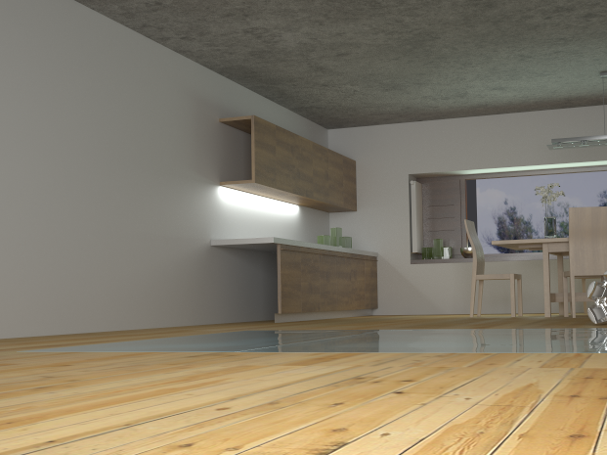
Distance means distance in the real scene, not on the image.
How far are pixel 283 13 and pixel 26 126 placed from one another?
7.11 feet

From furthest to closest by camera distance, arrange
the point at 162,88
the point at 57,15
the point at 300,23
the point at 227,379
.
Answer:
1. the point at 162,88
2. the point at 300,23
3. the point at 57,15
4. the point at 227,379

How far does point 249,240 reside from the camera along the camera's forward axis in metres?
8.14

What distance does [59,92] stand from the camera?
630cm

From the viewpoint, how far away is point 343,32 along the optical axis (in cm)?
734

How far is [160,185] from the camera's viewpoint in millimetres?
7510

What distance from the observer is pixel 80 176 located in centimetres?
648

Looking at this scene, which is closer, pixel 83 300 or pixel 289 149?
pixel 83 300

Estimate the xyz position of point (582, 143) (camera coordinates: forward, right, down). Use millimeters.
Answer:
(8634, 2803, -846)

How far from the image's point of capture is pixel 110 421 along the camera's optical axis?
155 centimetres

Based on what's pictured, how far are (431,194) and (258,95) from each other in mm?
2966

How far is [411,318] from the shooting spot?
29.2 feet

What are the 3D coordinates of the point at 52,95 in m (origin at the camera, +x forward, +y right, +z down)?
(6.22, -1.77, -0.93)

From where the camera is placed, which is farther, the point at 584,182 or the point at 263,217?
the point at 584,182

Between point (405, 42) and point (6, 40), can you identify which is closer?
point (6, 40)

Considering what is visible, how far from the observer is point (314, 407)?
168 centimetres

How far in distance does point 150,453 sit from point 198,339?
3.76 meters

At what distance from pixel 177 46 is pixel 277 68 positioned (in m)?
1.14

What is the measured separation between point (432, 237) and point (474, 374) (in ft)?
29.4

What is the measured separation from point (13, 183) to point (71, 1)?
1.55 metres

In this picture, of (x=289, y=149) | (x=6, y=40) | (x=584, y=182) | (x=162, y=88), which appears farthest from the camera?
(x=584, y=182)

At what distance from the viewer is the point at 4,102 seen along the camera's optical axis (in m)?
5.77

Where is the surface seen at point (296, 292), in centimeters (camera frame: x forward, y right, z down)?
(855, -7, 64)
